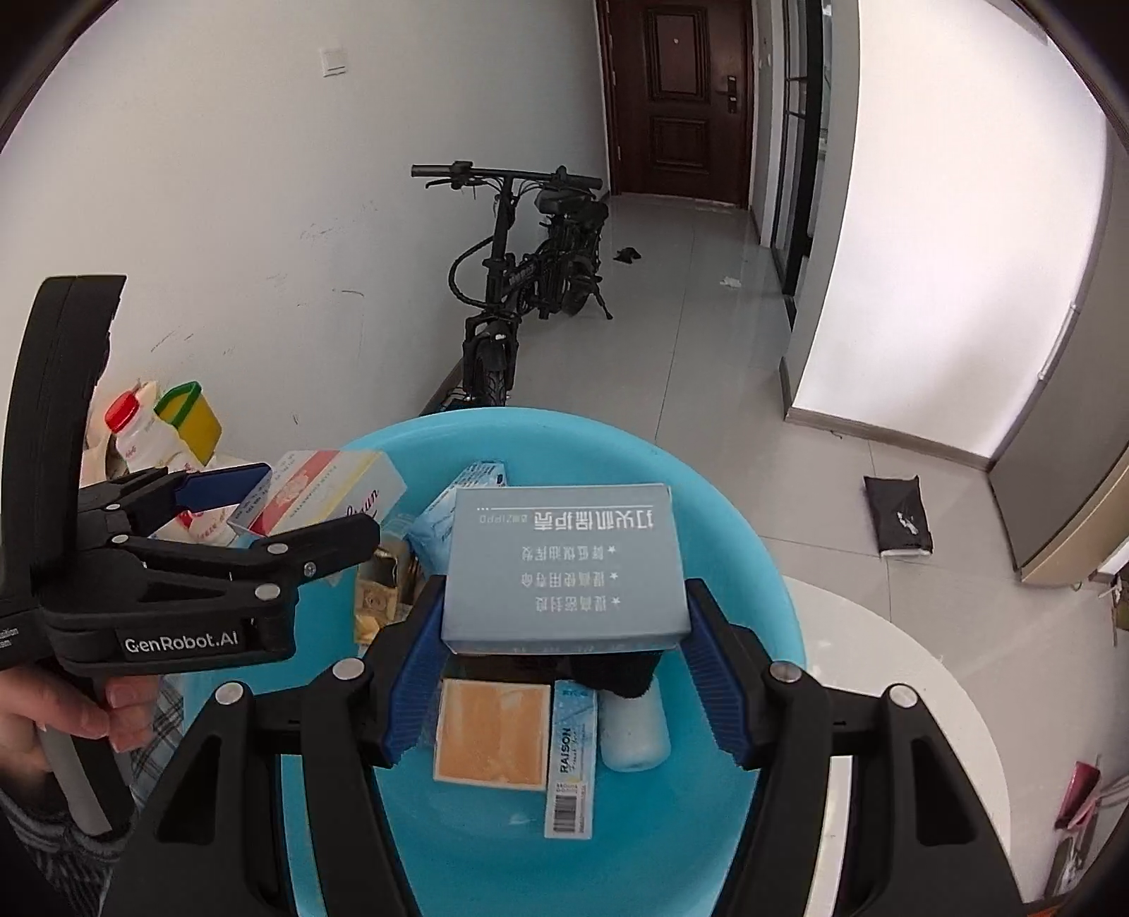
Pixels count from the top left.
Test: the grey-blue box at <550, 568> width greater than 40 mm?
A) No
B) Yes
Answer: B
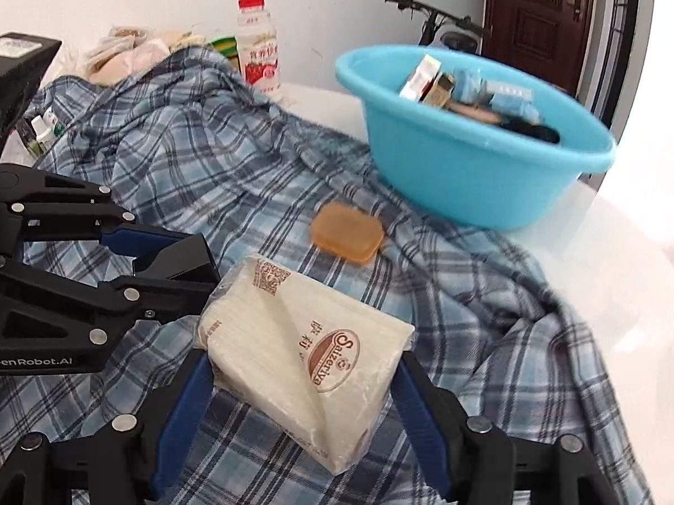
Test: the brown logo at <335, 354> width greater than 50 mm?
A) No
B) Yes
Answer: A
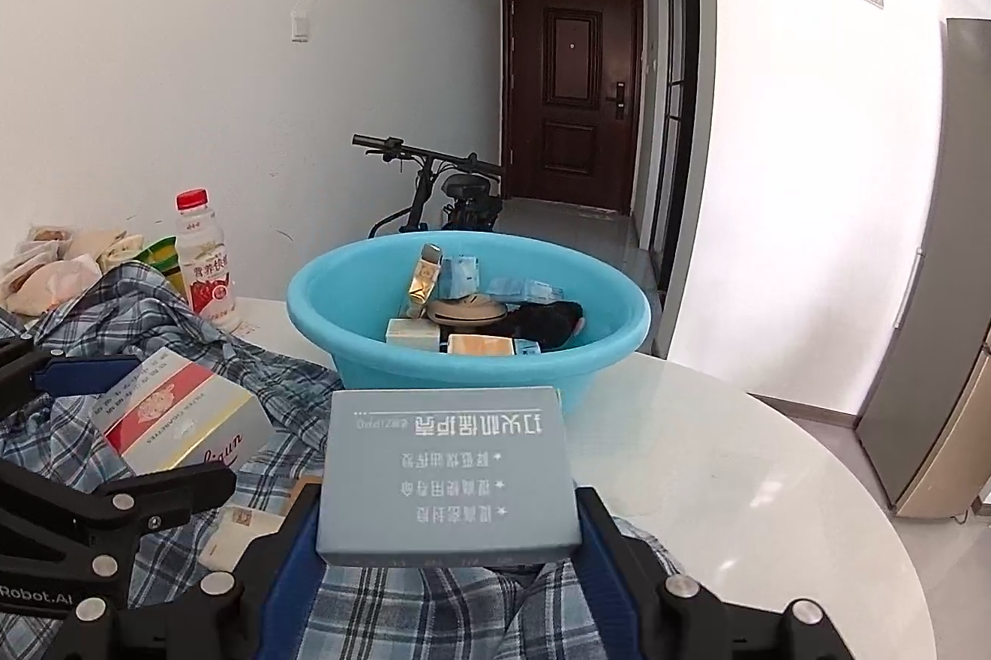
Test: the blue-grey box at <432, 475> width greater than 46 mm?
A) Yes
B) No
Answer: A
